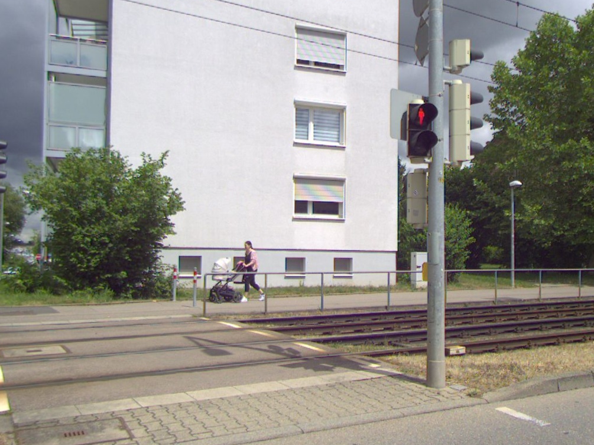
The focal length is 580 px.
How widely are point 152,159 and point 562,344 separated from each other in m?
13.2

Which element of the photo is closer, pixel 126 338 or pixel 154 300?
pixel 126 338

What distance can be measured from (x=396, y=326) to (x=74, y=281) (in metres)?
8.86

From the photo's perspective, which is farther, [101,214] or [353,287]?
[353,287]

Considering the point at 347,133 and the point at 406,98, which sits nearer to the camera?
the point at 406,98

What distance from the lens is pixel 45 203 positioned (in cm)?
1512

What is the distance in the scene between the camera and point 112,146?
1903 centimetres

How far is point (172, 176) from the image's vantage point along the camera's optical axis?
1956 centimetres

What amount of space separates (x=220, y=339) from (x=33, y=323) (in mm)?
3892

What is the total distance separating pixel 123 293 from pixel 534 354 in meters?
11.1

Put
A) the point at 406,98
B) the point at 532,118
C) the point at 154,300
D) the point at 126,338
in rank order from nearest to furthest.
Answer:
the point at 406,98, the point at 126,338, the point at 154,300, the point at 532,118

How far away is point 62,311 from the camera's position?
12.3m

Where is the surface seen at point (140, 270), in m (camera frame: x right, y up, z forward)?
(-4.37, -1.31, 16.46)

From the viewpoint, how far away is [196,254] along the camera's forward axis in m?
20.0

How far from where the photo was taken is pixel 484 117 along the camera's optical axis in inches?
1176

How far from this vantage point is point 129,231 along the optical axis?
15.6m

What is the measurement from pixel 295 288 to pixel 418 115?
1255 cm

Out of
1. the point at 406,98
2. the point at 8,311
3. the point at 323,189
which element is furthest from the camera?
the point at 323,189

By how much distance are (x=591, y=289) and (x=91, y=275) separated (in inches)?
655

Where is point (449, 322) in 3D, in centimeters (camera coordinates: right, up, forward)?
(326, -205, 1223)

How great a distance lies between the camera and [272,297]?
15.8 m

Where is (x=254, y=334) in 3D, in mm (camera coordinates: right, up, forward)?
(-666, -1698, 9166)

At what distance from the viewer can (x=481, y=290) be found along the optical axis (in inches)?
761
